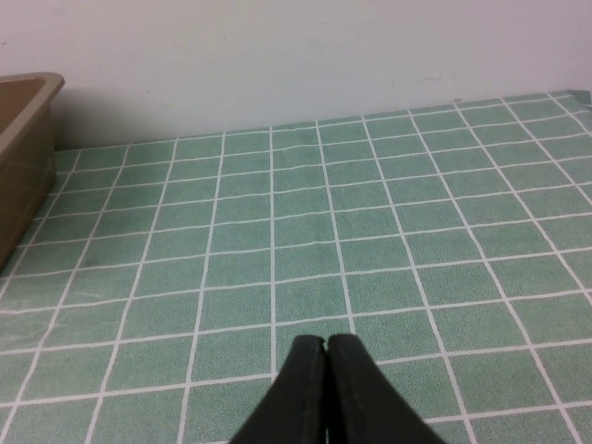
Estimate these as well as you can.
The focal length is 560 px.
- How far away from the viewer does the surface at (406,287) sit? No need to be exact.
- 37 cm
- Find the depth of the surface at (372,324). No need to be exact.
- 35 cm
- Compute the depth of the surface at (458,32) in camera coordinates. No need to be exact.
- 56 cm
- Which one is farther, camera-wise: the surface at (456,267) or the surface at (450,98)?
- the surface at (450,98)
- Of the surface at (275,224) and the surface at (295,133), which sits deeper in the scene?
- the surface at (295,133)
